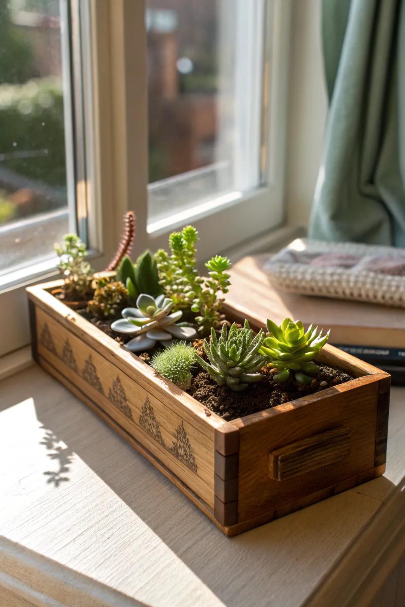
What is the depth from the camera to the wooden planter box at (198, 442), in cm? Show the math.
Edges: (34, 358), (387, 442)
Real size across the view ≈ 34.8 cm
Apparent size = √((387 - 34)² + (442 - 358)²) = 363 px
Focal length ≈ 640 px
Depth = focal length × real size / apparent size = 640 × 34.8 / 363 = 61.4 cm
